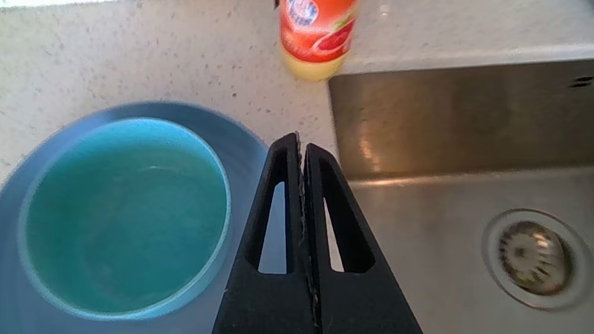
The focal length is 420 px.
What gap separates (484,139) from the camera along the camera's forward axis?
0.472 meters

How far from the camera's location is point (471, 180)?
542 millimetres

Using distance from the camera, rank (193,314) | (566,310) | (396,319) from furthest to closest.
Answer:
(566,310) > (193,314) > (396,319)

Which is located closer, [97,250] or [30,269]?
[30,269]

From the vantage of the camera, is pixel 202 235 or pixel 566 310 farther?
pixel 566 310

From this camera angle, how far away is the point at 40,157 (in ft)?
0.835

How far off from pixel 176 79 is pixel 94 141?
10.8 centimetres

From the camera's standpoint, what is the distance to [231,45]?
34.5 cm

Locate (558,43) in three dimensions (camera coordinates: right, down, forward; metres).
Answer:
(0.213, -0.101, 0.360)

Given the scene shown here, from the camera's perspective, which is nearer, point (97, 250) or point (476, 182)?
point (97, 250)

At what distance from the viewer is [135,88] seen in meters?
0.321

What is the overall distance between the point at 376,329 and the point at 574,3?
0.413m

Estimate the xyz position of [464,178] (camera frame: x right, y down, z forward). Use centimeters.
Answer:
(20.9, 1.5, 54.2)

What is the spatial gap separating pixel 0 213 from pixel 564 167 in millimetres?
603

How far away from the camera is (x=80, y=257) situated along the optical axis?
0.788 feet

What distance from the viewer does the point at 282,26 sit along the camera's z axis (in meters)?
0.298

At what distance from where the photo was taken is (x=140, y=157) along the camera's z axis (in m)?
0.256

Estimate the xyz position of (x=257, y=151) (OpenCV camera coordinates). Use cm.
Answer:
(-2.7, -1.0, 27.1)

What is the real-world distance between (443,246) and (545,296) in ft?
0.390

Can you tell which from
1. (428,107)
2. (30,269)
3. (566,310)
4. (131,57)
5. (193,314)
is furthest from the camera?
(566,310)

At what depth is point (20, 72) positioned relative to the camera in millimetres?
323

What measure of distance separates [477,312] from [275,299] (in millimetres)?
468

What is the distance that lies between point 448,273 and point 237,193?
327 millimetres
